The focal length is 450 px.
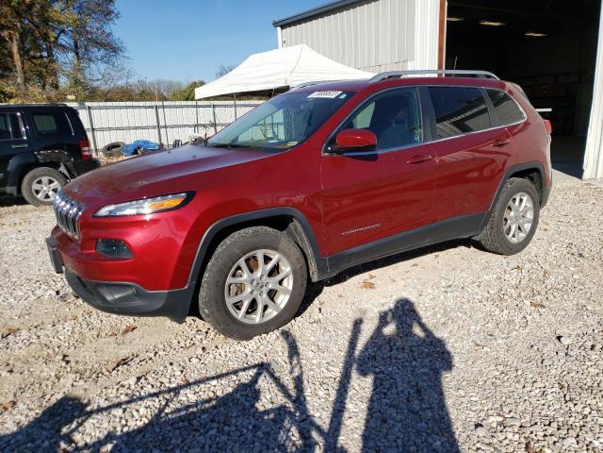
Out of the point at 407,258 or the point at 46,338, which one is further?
the point at 407,258

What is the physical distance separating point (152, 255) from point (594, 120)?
31.6 ft

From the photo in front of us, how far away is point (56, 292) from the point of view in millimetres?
4125

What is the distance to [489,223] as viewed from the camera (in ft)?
14.7

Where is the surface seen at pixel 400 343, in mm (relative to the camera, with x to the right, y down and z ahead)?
(697, 822, 3127)

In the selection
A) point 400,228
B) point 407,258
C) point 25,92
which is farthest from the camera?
point 25,92

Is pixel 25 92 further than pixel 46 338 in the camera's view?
Yes

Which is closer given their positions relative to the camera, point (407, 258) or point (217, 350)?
point (217, 350)

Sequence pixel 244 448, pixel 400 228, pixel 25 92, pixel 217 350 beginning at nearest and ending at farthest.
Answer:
pixel 244 448 → pixel 217 350 → pixel 400 228 → pixel 25 92

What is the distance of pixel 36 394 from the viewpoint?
267cm

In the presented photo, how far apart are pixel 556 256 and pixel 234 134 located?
11.8ft

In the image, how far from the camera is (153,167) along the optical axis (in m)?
3.19

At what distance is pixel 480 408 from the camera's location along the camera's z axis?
2.47m

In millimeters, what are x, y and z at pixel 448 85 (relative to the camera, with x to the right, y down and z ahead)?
(1356, -1304, 4129)

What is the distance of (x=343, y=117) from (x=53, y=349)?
8.90ft

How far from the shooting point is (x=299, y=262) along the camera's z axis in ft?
10.6

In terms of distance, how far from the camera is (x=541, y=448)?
7.13 feet

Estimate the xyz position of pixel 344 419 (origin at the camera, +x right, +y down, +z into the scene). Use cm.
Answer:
(23, 104, 240)

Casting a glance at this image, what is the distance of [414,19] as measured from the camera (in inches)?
409

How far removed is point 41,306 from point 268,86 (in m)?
7.89

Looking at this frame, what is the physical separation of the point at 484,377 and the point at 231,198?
193cm

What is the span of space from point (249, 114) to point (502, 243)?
288 centimetres

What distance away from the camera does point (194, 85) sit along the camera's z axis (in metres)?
26.9
